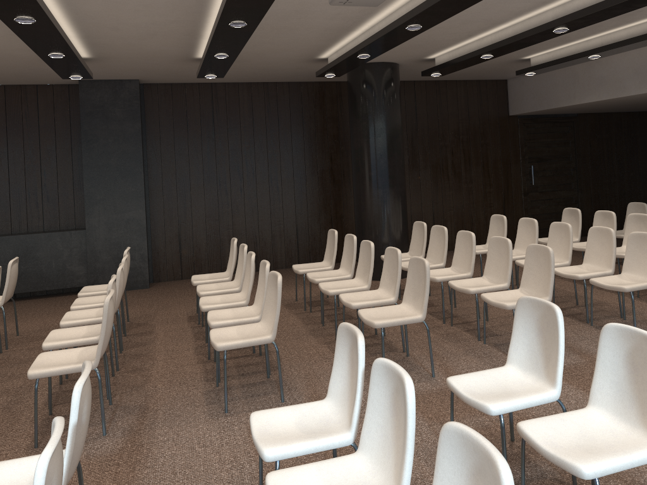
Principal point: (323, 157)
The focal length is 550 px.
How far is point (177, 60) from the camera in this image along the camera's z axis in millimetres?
7134

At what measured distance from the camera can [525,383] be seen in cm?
306

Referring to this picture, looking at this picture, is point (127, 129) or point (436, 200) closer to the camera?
point (127, 129)

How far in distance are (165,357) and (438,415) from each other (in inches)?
105

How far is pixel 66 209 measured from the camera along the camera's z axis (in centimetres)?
839

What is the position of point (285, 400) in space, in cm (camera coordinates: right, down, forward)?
(-28, 179, 407)

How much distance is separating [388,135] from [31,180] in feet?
17.5

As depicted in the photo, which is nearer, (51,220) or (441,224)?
(51,220)

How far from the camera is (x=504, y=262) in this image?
549 centimetres

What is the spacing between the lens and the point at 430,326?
5.69 metres

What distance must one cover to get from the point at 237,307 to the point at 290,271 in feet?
12.8

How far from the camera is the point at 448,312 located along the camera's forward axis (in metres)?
6.16

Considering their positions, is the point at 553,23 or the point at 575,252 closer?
the point at 553,23

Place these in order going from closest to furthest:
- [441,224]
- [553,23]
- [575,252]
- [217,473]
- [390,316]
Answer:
1. [217,473]
2. [390,316]
3. [553,23]
4. [575,252]
5. [441,224]

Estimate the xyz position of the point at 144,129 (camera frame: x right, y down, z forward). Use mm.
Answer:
(-2834, -441, 8761)

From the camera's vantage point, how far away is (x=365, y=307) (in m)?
4.92

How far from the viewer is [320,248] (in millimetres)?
9496

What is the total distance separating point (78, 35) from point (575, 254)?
26.6 ft

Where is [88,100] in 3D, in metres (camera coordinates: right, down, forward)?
(-3.46, -0.84, 8.16)

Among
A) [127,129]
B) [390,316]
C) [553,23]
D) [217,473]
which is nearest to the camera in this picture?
[217,473]

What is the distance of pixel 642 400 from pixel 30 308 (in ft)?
24.2

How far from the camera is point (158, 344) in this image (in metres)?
5.57

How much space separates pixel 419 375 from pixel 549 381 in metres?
1.62
